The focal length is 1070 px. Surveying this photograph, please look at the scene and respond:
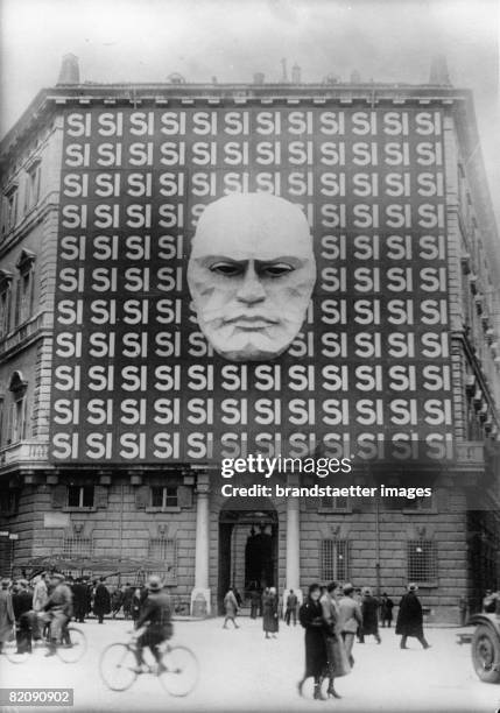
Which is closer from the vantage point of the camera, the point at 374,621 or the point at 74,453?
the point at 374,621

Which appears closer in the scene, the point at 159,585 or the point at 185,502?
the point at 159,585

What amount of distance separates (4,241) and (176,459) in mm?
11346

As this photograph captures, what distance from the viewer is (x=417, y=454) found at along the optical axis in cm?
2862

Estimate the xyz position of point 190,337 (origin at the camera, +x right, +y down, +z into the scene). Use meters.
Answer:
(-1.69, -0.55, 30.45)

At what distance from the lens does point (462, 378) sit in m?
33.0

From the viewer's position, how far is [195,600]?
28.1 meters

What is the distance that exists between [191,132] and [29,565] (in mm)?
13099

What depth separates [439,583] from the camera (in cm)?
2780

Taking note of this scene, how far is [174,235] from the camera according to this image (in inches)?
1153

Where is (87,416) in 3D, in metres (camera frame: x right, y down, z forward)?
(-4.52, 1.67, 29.86)

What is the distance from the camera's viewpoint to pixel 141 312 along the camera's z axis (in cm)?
3048

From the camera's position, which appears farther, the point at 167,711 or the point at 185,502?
the point at 185,502

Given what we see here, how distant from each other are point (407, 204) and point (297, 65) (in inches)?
218

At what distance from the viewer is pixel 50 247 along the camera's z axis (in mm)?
32031

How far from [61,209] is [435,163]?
10883mm

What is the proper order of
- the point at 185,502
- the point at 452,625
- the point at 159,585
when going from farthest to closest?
the point at 185,502
the point at 452,625
the point at 159,585

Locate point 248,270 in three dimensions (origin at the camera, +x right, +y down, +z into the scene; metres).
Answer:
(-0.03, -2.30, 28.72)

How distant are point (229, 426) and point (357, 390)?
3.73 metres

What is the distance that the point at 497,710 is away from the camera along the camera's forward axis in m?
20.5

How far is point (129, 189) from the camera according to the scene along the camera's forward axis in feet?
99.2

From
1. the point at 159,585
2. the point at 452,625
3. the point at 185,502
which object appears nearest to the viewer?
the point at 159,585

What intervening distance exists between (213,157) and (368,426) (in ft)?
28.7
